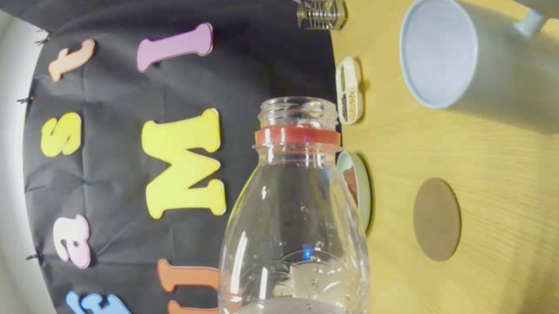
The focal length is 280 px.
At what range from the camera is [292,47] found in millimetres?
867

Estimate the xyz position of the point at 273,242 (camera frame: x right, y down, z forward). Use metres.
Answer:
(-0.002, 0.031, 0.086)

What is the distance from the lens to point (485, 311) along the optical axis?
16.2 centimetres

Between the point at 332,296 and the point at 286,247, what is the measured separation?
0.025m

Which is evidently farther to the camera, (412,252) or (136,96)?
(136,96)

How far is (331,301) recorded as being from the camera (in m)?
0.080

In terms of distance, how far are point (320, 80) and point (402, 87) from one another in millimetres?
524

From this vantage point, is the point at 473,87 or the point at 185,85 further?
the point at 185,85

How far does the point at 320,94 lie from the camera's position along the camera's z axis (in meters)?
0.850

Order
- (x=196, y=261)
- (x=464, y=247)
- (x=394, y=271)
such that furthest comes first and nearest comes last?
(x=196, y=261) > (x=394, y=271) > (x=464, y=247)

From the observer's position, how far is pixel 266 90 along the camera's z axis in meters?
0.854

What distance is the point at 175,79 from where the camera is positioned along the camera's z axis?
856 mm

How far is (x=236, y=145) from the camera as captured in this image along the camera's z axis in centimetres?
84.1

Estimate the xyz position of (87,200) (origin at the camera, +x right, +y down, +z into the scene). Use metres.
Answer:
(-0.700, 0.131, 0.841)

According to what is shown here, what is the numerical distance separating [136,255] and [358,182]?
2.498 ft

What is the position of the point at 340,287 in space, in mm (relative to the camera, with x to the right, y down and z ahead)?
(21, 48, 82)

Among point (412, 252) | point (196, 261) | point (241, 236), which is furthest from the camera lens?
point (196, 261)

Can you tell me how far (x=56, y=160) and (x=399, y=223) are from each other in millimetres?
1168

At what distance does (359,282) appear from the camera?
8.6cm

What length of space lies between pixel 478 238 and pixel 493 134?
11.0cm

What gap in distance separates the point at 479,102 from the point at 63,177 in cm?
119.0

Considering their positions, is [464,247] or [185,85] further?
[185,85]

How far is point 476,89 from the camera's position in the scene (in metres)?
0.103
